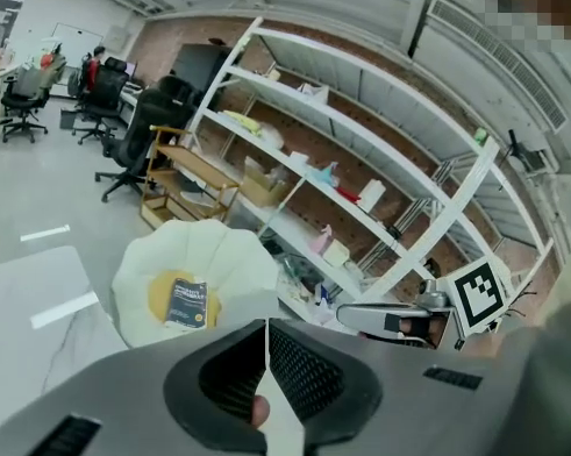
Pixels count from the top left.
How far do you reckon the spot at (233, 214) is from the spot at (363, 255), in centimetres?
142.2 centimetres

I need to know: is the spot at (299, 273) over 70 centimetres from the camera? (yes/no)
Yes.

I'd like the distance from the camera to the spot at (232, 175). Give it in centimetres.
I'd say 162.3 centimetres.

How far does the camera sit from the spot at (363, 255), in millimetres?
The depth is 1705 millimetres.

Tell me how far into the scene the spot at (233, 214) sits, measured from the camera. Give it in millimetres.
Estimated at 1857 millimetres.

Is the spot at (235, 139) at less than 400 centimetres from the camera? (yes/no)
Yes.

